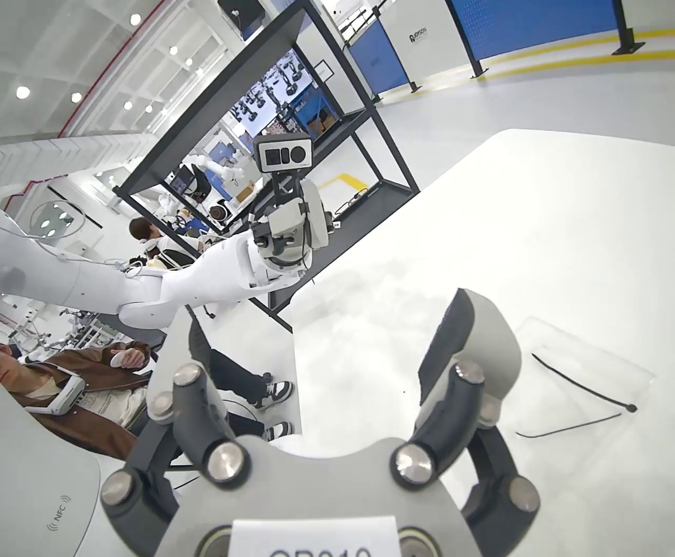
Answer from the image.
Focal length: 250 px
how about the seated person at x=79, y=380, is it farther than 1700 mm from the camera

No

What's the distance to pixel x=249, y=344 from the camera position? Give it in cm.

187.2 cm

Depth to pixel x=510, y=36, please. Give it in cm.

186.6 cm

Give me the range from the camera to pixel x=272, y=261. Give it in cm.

34.9 cm

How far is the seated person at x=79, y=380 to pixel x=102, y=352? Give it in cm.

12.6 cm

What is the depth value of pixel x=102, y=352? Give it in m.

1.008 m

